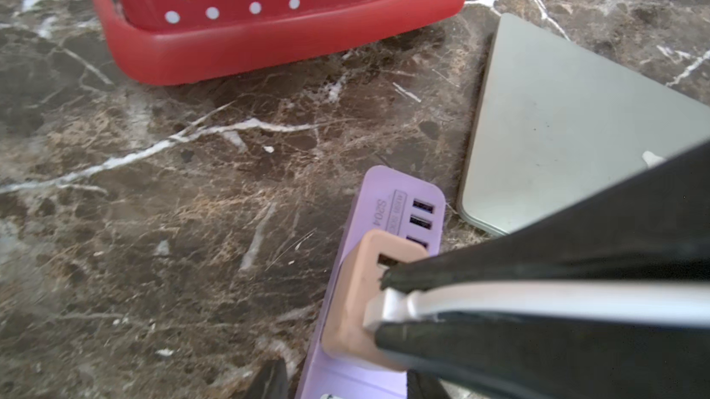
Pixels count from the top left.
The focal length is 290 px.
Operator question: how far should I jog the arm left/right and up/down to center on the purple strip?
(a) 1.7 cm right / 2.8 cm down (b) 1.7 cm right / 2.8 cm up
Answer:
b
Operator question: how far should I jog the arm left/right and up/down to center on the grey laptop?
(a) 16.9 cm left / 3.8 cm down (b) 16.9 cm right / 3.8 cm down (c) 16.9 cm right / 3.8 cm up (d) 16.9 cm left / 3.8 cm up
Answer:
c
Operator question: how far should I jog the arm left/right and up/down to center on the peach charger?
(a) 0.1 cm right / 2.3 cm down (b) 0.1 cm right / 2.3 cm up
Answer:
b
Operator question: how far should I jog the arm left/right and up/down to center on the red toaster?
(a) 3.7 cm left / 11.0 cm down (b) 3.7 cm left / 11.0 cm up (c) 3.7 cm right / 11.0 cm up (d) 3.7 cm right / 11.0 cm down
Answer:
b
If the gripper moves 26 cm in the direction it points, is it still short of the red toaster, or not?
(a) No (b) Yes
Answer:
a
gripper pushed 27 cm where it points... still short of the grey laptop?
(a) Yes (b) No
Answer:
b
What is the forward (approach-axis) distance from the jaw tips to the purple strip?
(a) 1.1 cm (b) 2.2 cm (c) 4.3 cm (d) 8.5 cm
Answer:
d
